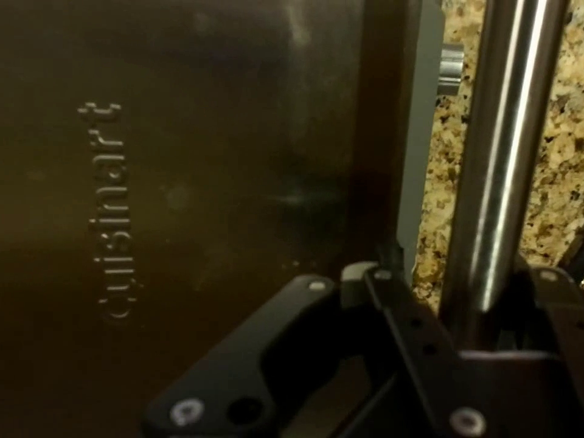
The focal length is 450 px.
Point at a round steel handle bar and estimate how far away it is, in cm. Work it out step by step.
Location: (504, 146)
Endpoints: (462, 164), (531, 177)
Size in the image = sqrt((531 - 462)^2 + (177 - 164)^2) = 70 px
Real size ≈ 1.9 cm
Distance from the camera = focal length * real size / size in the image = 450 * 1.9 / 70 = 12.2 cm
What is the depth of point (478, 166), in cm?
12.1
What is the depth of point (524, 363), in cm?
9.4
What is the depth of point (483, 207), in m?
0.122
